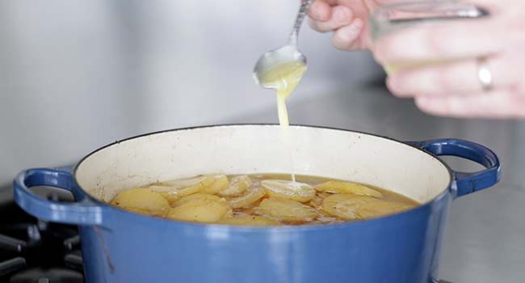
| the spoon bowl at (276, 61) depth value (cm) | 89.9 |
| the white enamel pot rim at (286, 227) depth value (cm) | 69.8 |
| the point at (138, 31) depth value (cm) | 116.5 |
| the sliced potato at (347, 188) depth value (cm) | 89.0 |
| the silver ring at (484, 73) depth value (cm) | 68.8 |
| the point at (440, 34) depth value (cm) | 67.6 |
